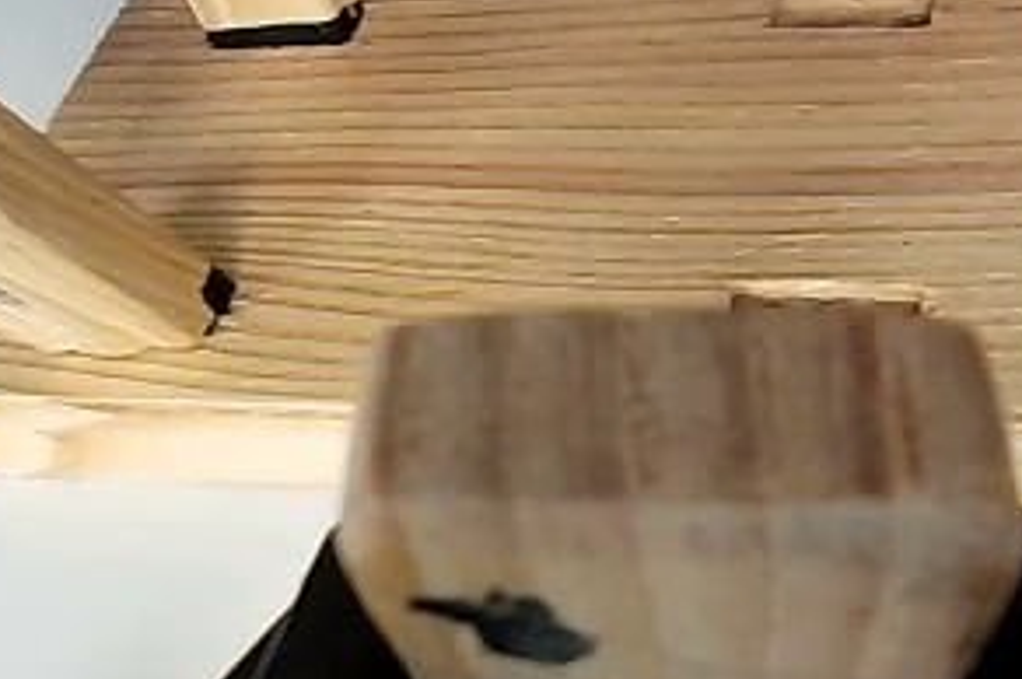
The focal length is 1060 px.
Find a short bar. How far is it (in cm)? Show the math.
Pixel: (687, 603)
Endpoints: (392, 649), (991, 635)
Apparent size = √((991 - 392)² + (649 - 635)²) = 599 px
Actual size ≈ 3.4 cm
Distance from the camera = focal length · actual size / apparent size = 1060 · 3.4 / 599 = 6.0 cm
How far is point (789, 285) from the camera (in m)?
0.190
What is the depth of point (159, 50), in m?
0.255
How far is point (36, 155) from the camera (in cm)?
17.2
